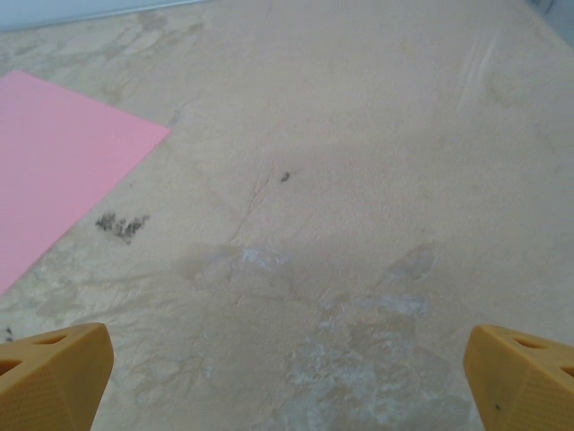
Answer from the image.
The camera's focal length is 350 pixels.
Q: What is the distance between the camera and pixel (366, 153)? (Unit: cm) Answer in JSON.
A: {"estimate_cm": 21.6}
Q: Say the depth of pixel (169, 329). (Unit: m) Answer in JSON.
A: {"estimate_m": 0.165}
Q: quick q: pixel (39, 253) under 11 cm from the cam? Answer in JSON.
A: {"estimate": false}
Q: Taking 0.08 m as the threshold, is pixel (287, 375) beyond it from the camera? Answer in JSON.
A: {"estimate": true}
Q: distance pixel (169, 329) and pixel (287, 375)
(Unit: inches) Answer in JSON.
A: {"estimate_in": 2.3}
